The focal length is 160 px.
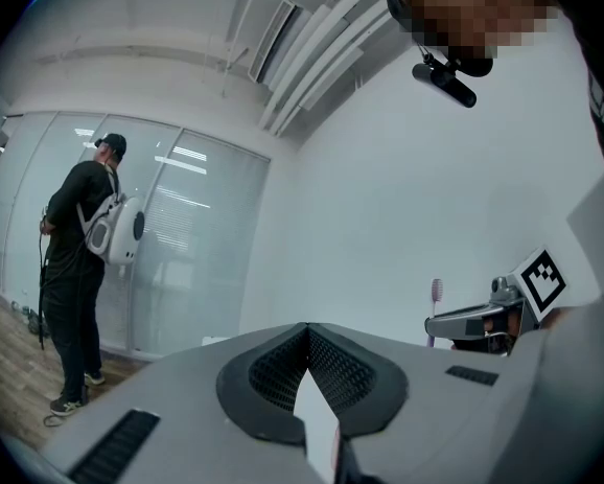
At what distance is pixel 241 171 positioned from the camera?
157.7 cm

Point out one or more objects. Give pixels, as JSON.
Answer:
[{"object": "toothbrush", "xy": [436, 289]}, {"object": "white backpack", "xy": [122, 232]}]

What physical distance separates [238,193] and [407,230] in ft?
5.002

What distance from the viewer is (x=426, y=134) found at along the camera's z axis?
1.683 feet

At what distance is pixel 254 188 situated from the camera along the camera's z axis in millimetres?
1633

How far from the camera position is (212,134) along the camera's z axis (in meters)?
1.416

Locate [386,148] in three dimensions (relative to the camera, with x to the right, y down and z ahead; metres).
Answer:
(0.442, -0.498, 0.713)

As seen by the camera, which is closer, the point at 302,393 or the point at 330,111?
the point at 302,393

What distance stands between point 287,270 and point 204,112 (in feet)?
6.604

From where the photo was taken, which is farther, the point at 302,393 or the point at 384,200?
the point at 384,200

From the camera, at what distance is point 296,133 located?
1948 mm

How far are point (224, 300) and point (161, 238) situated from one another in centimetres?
81.9

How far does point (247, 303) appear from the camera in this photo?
148.7 centimetres

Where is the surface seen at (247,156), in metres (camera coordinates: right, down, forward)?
(-0.616, -0.963, 1.611)

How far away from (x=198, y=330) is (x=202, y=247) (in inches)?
31.59

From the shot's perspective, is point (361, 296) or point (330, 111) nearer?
point (361, 296)

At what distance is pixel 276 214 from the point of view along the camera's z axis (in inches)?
67.64

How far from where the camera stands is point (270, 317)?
5.003 ft
